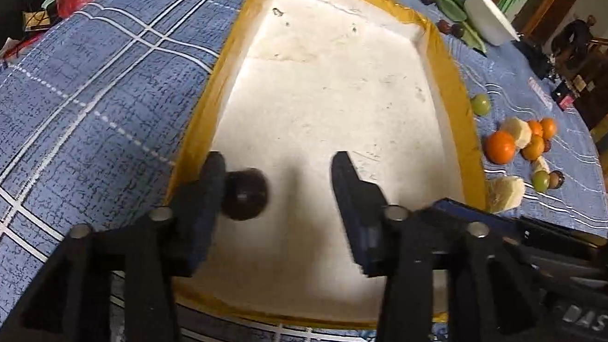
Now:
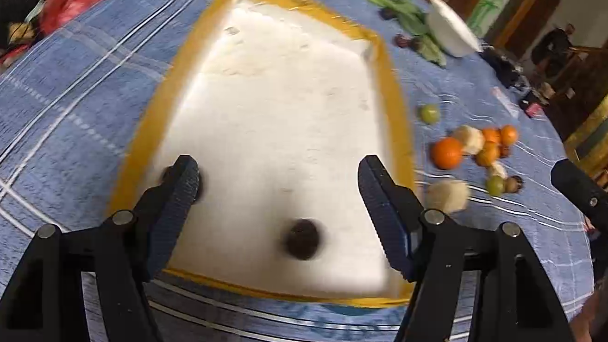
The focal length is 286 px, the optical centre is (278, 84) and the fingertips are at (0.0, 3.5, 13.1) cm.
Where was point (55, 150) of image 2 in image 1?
[77, 156]
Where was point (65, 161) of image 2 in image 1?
[89, 170]
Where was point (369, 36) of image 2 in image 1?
[419, 20]
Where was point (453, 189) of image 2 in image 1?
[513, 186]
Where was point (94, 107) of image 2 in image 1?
[123, 100]
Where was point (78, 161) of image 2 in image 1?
[106, 169]
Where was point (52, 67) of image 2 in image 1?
[71, 54]
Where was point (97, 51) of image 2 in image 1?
[124, 35]
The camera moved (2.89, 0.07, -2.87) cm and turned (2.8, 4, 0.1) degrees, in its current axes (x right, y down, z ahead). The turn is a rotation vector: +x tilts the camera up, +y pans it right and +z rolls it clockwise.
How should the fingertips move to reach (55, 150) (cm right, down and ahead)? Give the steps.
Same point in image 1: (77, 156)
Lens distortion: too large to triangulate
Estimated depth: about 13.7 cm
Right of the camera: about -14.2 cm
Down from the camera: about 4.2 cm
From the fingertips = (right, down, depth) - fingertips = (-14.2, 4.2, 13.7) - (0.0, 3.5, 13.1) = (-14.2, 0.7, 0.6) cm
Between the fingers? no
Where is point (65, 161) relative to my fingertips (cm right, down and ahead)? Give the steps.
Same point in image 1: (89, 170)
Lens distortion: too large to triangulate
Estimated depth: about 13.7 cm
Right of the camera: about -13.4 cm
Down from the camera: about 4.9 cm
From the fingertips = (right, down, depth) - fingertips = (-13.4, 4.9, 13.7) - (0.0, 3.5, 13.1) = (-13.4, 1.4, 0.6) cm
Between the fingers? no
